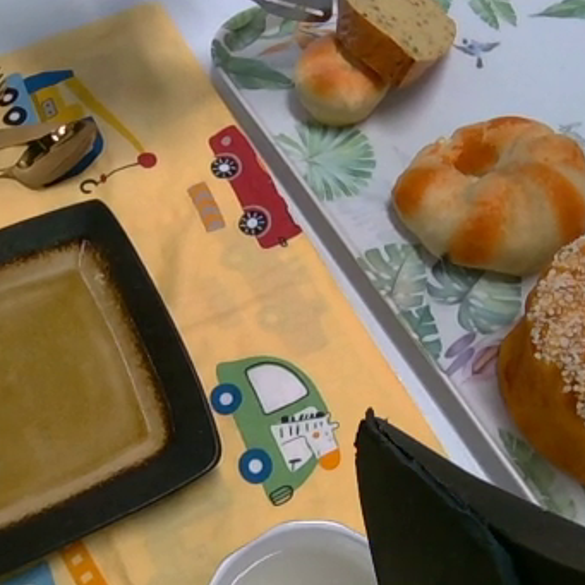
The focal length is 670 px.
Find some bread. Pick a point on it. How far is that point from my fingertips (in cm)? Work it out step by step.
Where the fingertips would meet: at (174, 433), depth ≈ 14.9 cm
Bread: at (494, 198), depth ≈ 36.9 cm
Forward = object depth - fingertip depth = 36.9 - 14.9 = 22.0 cm
Right of the fingertips ≈ 16.8 cm
Down from the fingertips ≈ -10.5 cm
Straight-line distance = √(forward² + right² + down²) = √(22.0² + 16.8² + (-10.5)²) = 29.6 cm
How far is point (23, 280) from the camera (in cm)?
41.4
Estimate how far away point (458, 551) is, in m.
0.095
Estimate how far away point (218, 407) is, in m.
0.381
